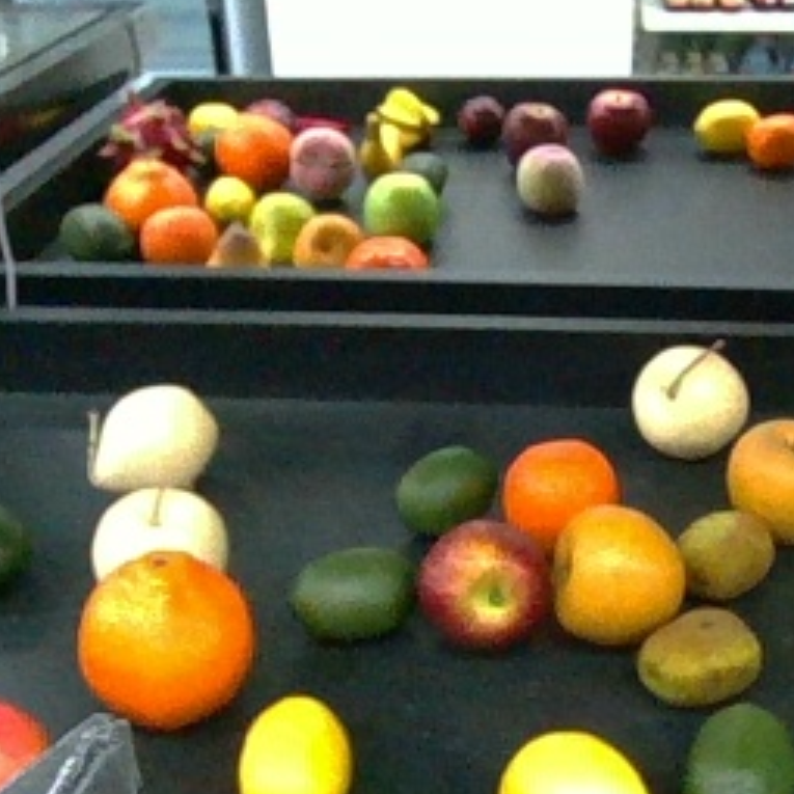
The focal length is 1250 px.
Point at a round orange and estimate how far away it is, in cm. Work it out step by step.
Pixel: (614, 565)
Opposite edges: (618, 505), (618, 646)
Apparent size = 646 - 505 = 141 px
Actual size: about 8.6 cm
Depth = focal length * actual size / apparent size = 1250 * 8.6 / 141 = 76.2 cm
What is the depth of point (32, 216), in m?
1.336
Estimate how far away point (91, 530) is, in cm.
88.0
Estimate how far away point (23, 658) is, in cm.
76.1
